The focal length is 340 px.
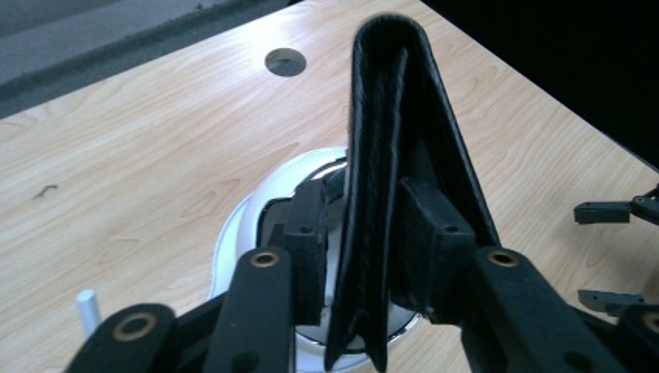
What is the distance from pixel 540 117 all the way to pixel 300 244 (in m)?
0.442

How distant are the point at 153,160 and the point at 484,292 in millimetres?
324

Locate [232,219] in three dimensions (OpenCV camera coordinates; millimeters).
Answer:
(-83, 28, 286)

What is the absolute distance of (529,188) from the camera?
0.359 m

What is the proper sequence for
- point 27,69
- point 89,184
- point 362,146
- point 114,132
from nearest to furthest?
1. point 362,146
2. point 89,184
3. point 114,132
4. point 27,69

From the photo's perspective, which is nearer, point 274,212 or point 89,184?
point 274,212

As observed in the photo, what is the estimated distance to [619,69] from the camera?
0.993 meters

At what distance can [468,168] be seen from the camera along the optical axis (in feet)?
0.334

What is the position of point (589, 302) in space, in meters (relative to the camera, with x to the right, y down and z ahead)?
(0.205, 0.091, 0.264)

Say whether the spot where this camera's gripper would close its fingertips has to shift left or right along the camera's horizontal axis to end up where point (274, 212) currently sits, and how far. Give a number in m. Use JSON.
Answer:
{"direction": "left", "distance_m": 0.041}

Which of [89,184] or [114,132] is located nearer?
[89,184]

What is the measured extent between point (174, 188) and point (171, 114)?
8.9cm

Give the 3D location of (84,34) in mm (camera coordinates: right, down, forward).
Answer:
(-859, -532, 1172)

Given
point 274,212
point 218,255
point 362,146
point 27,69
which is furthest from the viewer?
point 27,69

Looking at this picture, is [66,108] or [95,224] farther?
[66,108]

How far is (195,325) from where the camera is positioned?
0.066 meters

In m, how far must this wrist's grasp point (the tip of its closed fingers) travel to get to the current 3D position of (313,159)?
0.099

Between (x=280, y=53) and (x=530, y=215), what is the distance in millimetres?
334

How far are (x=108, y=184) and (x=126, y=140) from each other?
49 mm

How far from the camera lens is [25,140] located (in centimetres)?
31.1

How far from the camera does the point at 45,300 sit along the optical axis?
25.1 cm

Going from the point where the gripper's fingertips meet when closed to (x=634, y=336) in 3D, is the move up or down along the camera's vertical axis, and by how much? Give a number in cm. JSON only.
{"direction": "down", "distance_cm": 1.8}

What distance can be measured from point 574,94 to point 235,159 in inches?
48.84

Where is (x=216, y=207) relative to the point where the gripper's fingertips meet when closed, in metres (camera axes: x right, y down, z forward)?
(-0.111, 0.011, 0.190)

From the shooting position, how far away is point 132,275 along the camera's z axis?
0.876 feet

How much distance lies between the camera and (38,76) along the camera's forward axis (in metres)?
1.061

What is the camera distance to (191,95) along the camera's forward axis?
0.362 metres
